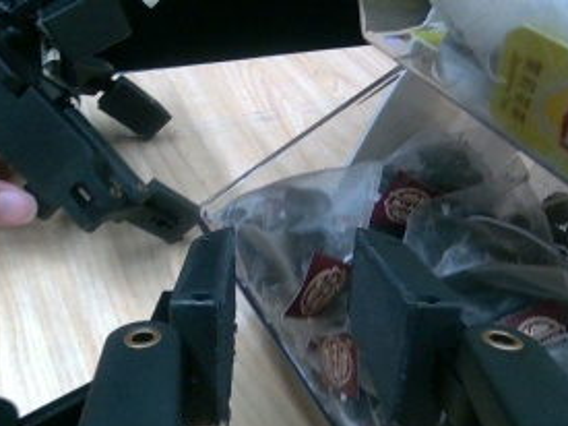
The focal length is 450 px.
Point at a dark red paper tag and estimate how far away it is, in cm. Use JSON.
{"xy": [327, 274], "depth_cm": 14.3}
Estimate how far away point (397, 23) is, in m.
0.12
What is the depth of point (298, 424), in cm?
18.4
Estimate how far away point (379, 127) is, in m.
0.17
